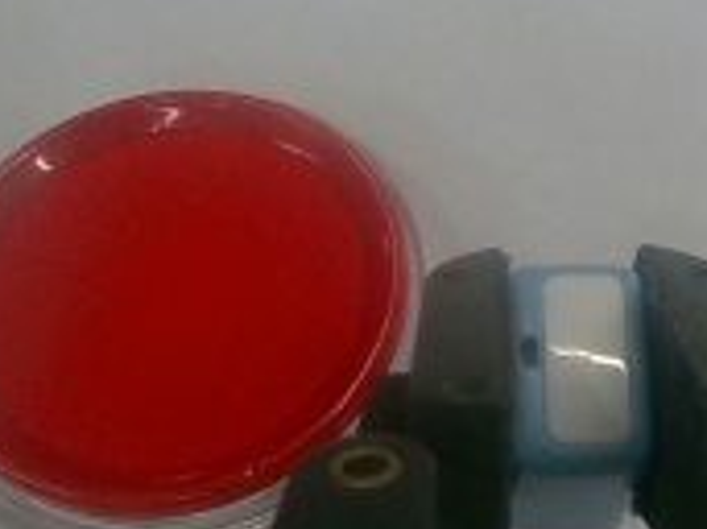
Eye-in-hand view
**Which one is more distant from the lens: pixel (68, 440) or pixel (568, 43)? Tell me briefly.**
Pixel (568, 43), by depth.

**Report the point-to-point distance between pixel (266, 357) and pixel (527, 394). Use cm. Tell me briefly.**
Roughly 6.1 centimeters in a straight line.

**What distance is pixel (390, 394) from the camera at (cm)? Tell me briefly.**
That's 8.9 centimeters.

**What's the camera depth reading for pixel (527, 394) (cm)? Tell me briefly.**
It's roughly 9.0 centimeters from the lens.

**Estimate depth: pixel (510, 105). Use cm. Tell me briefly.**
18.0 centimeters or so.

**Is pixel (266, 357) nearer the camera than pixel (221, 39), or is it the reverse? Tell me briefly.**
pixel (266, 357)

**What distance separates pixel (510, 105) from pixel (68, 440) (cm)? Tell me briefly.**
Approximately 10.2 centimeters.

